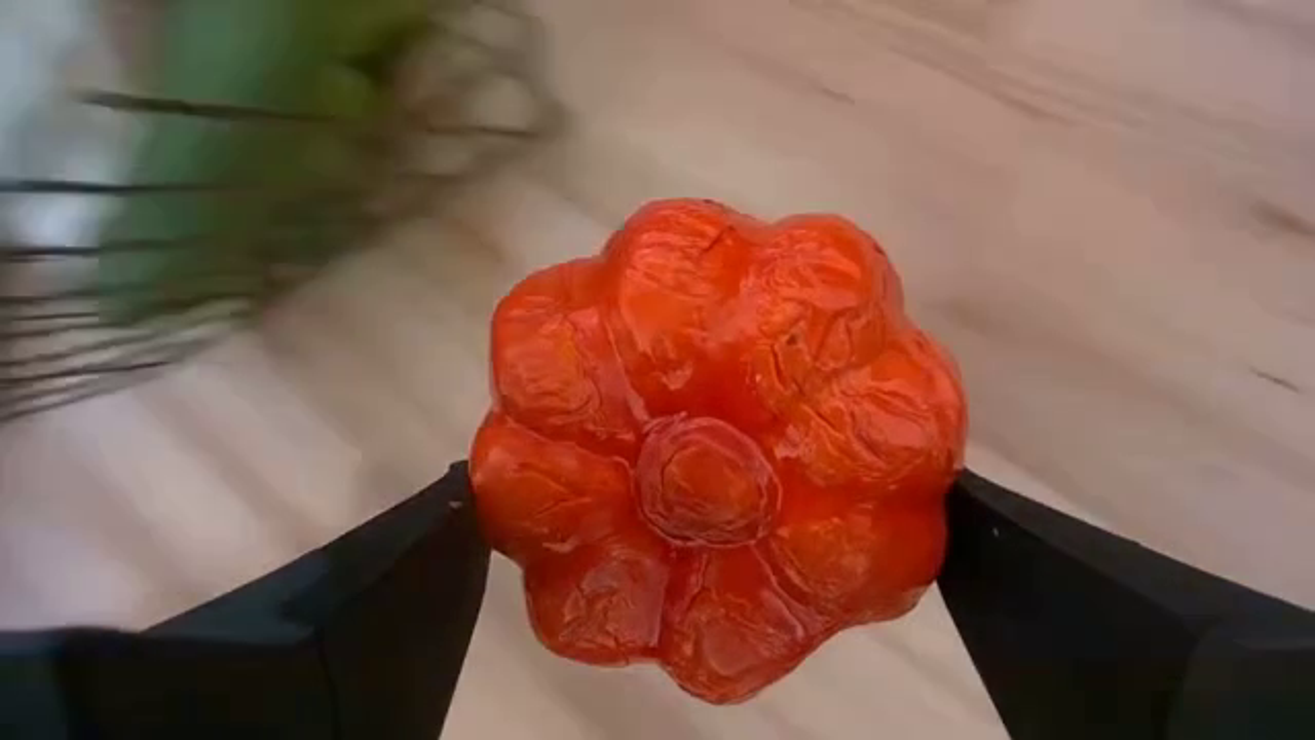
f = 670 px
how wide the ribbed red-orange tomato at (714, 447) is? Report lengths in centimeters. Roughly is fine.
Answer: I'd put it at 6 centimeters.
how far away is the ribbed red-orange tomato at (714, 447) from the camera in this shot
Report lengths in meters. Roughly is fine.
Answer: Its depth is about 0.09 meters.
